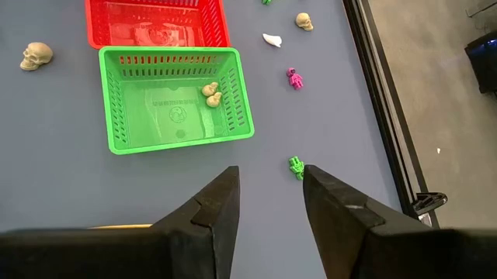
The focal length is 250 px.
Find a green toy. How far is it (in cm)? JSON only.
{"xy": [296, 163], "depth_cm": 36.2}
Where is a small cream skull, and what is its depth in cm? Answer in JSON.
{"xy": [39, 53], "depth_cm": 26.9}
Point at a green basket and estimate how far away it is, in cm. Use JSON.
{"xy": [161, 117], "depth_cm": 31.6}
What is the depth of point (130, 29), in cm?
32.7
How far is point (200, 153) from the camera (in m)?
0.326
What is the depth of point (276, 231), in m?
0.337
